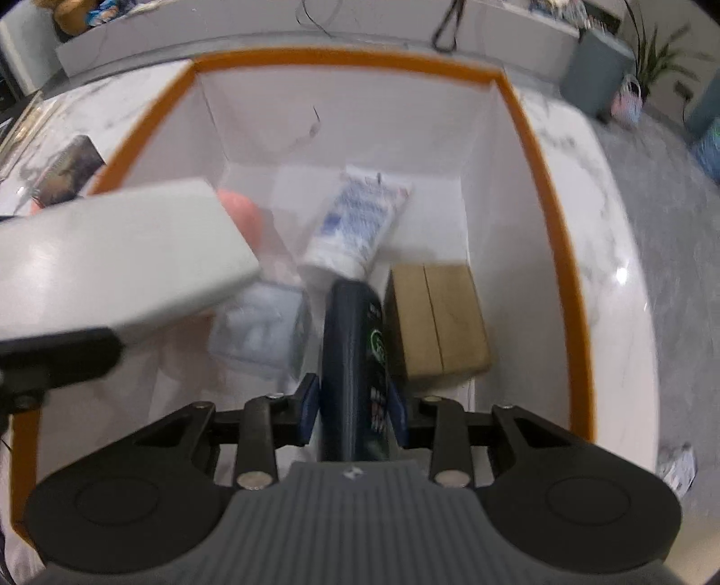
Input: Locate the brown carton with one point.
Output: (439, 315)
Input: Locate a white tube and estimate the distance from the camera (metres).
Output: (355, 220), 0.228 metres
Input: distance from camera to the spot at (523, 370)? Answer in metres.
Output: 0.139
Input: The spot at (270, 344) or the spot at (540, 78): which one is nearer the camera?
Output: spot at (270, 344)
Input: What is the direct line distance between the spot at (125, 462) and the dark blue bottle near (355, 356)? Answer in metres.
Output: 0.102
